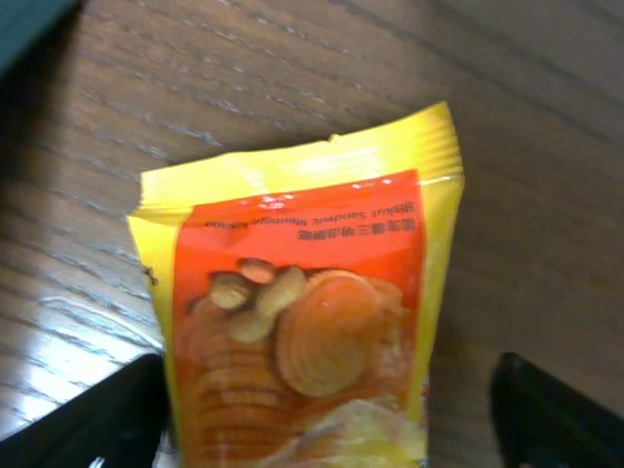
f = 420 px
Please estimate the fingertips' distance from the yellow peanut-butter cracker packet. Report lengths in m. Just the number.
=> 0.040
